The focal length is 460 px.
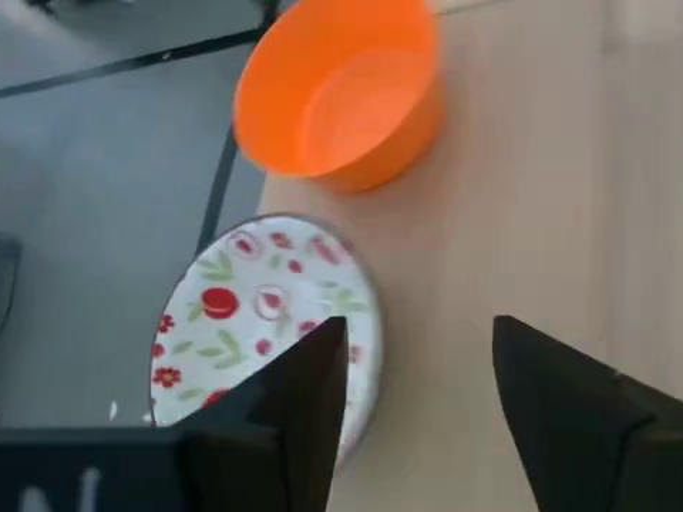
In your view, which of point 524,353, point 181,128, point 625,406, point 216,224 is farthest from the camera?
point 181,128

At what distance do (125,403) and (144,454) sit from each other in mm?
1858

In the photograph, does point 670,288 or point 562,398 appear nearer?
point 562,398

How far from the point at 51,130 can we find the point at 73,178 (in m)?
0.43

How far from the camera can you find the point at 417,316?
0.21m

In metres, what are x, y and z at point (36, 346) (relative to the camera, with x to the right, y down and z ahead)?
(-1.266, 0.378, 2.022)

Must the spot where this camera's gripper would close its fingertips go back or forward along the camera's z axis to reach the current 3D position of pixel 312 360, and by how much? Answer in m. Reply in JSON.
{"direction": "back", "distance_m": 0.027}

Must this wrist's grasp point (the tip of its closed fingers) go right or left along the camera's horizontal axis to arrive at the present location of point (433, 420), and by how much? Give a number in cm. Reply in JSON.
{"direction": "right", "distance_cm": 2.0}

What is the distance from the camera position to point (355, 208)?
0.25 m

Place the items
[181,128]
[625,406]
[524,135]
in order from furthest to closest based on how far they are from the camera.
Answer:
[181,128]
[524,135]
[625,406]

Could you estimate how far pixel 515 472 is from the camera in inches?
6.91

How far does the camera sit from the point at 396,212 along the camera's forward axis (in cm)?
23.6

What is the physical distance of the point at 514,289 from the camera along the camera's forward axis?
0.20 m

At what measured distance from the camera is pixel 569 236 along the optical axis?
191 mm

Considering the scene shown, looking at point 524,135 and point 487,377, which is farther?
point 524,135

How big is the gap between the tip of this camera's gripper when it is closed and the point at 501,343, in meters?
0.02

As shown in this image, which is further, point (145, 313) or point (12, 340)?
point (12, 340)

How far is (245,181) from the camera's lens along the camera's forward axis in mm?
1687

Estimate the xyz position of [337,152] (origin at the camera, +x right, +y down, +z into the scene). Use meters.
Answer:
(-0.001, -0.058, 0.262)

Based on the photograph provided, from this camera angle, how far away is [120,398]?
5.529 feet

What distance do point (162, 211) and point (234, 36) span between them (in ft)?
2.56

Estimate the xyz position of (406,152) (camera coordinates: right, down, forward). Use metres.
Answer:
(0.032, -0.050, 0.225)

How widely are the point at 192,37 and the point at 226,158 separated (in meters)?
0.71

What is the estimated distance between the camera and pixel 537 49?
224 mm

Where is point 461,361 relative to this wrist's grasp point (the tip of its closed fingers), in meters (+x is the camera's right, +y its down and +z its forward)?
(0.033, 0.027, 0.091)

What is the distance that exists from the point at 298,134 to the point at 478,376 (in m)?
0.17

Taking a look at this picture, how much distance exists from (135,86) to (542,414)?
249.5cm
